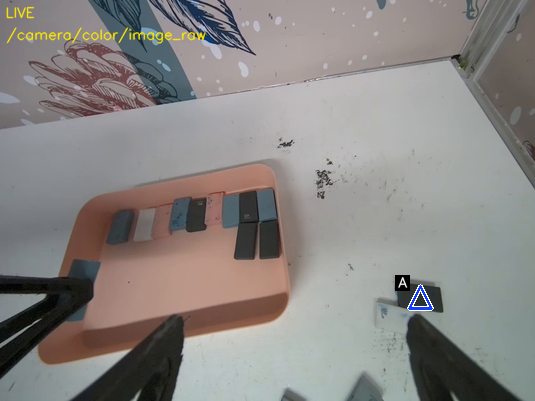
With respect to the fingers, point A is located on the right.
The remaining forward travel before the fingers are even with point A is 119 mm.
